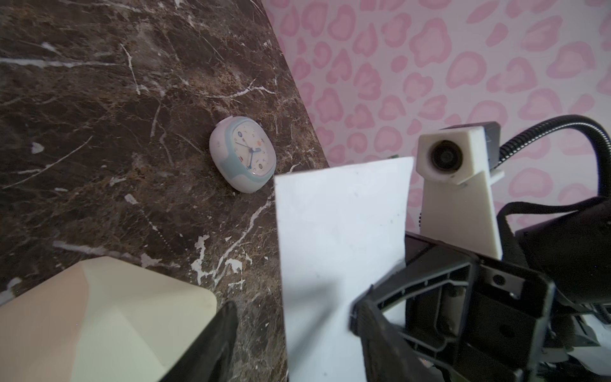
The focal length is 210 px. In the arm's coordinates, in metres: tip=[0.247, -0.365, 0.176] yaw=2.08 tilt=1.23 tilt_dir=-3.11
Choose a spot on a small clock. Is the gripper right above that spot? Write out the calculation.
Small clock: at (242, 153)
Spot straight below the gripper: (295, 314)
Offset right in the picture ≈ 0.054 m (measured in the arm's xy plane; from this camera angle, the point appears left of the landing spot)
Offset up in the picture ≈ 0.185 m
Picture right, in the arm's axes = (cos(yaw), sin(yaw)) = (cos(2.08), sin(2.08)) = (-0.487, 0.873)
Picture up, in the arm's axes = (-sin(yaw), cos(yaw)) = (-0.873, -0.487)
Move = offset right · picture right + offset up · picture up = 0.054 · (-0.487, 0.873) + 0.185 · (-0.873, -0.487) = (-0.188, -0.043) m
Target = tip + move = (0.247, -0.365) + (-0.188, -0.043) = (0.059, -0.408) m
Length of the move = √((-0.188)² + (-0.043)²) = 0.193 m
Lined up (within 0.02 m)? 0.193 ≥ 0.02, so no
